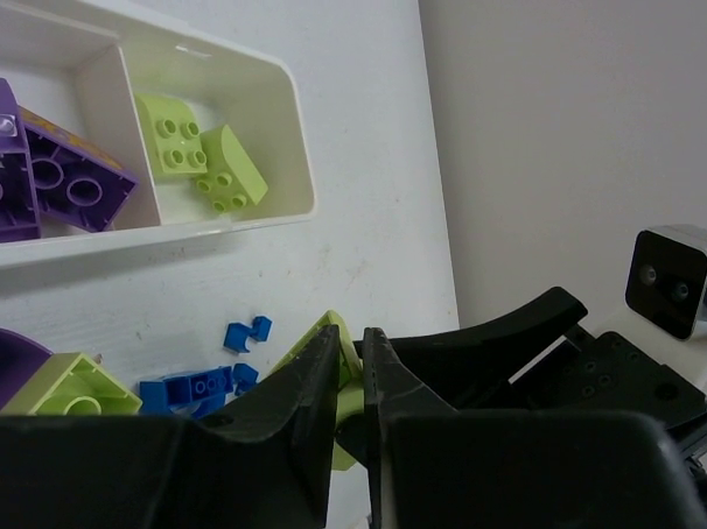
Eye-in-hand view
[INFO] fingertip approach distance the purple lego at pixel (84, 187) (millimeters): 76
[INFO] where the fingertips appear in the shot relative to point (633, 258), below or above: below
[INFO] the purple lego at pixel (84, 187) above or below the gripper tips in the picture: above
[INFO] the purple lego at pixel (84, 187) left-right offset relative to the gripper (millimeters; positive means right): -120
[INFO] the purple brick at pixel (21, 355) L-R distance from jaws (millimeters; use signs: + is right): -124
